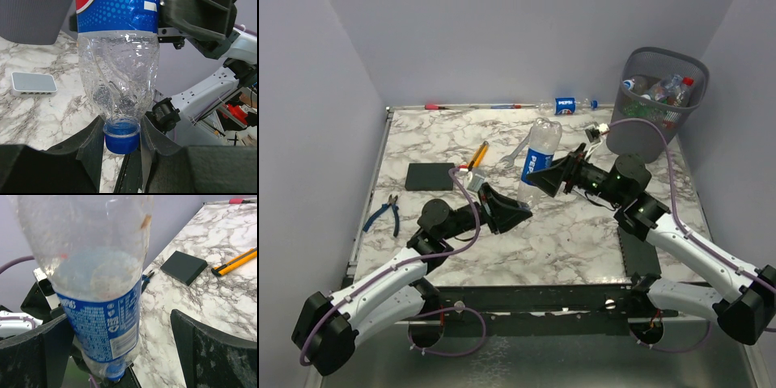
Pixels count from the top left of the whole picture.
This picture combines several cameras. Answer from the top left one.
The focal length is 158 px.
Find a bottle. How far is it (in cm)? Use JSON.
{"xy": [118, 80], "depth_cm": 9.4}
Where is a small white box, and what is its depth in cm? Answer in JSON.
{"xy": [33, 83], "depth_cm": 41.8}
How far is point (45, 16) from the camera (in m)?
0.50
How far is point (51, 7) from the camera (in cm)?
49.0
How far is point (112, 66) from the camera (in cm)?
9.1
